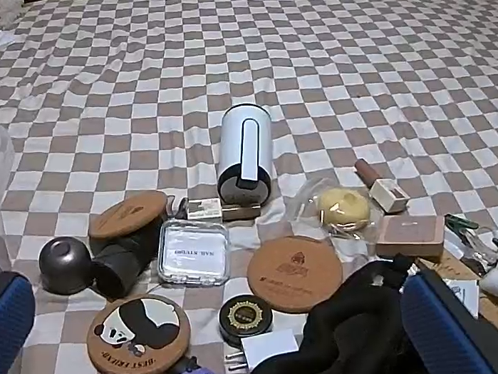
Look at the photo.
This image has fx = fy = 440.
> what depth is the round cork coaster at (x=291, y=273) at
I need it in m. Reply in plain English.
The round cork coaster at (x=291, y=273) lies at roughly 0.424 m from the camera.
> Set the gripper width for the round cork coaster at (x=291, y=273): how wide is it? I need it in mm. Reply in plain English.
Width-wise, the round cork coaster at (x=291, y=273) comes in at 96 mm.
